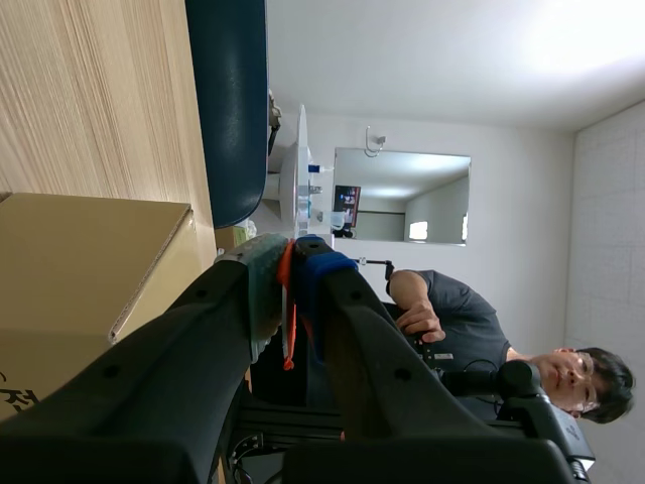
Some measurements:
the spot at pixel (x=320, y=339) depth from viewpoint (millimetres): 102
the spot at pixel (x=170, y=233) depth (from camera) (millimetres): 201
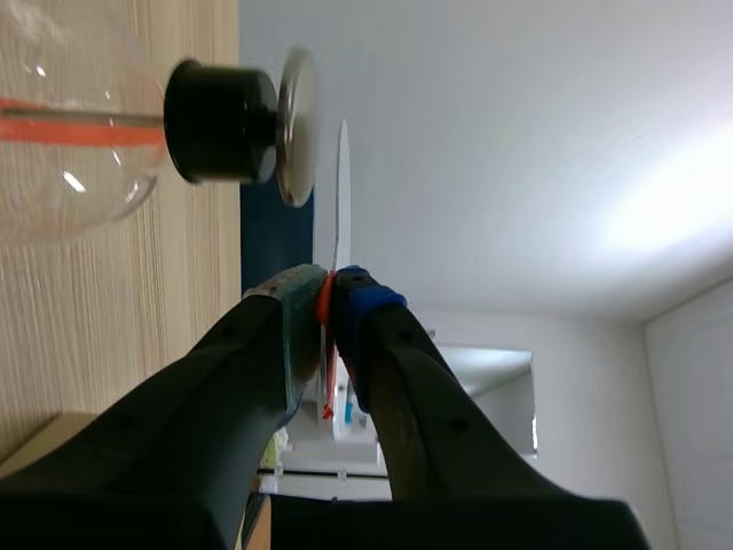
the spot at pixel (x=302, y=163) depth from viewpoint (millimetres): 146
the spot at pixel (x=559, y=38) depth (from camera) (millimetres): 1011
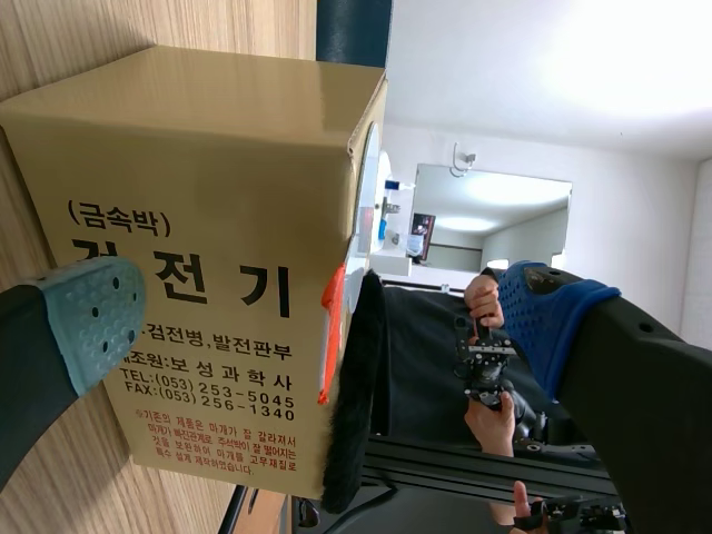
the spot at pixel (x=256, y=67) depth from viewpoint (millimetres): 173
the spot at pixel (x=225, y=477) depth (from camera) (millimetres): 208
